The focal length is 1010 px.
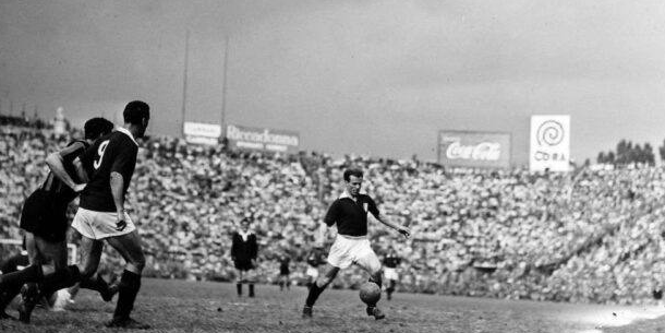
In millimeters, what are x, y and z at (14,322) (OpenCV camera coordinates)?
(-3325, 1631, 10517)

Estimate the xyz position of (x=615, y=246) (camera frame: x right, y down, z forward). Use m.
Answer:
(9.75, 2.74, 34.86)

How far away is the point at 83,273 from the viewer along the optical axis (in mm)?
10528

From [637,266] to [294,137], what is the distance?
92.8ft

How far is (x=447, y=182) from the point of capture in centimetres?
4727

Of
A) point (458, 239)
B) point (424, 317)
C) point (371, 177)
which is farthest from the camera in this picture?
point (371, 177)

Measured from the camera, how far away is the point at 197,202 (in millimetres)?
42779

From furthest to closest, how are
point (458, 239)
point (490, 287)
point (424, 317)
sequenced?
point (458, 239)
point (490, 287)
point (424, 317)

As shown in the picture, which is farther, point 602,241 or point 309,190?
point 309,190

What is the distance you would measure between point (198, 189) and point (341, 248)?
3063cm

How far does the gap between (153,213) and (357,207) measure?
27491 millimetres

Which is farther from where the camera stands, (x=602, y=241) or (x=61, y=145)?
(x=61, y=145)

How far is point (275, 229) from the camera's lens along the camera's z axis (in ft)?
132

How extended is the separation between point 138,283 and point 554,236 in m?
30.1

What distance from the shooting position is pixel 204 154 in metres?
48.7

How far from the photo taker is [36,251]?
1121 cm

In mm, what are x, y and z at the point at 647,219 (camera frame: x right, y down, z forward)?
(11255, 1913, 36221)

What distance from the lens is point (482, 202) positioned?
144 ft

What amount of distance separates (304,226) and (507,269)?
901cm

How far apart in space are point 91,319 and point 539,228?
3021 cm

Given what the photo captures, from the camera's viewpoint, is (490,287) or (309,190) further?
(309,190)

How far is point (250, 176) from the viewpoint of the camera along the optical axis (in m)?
46.7

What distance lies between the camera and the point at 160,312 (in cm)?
1406
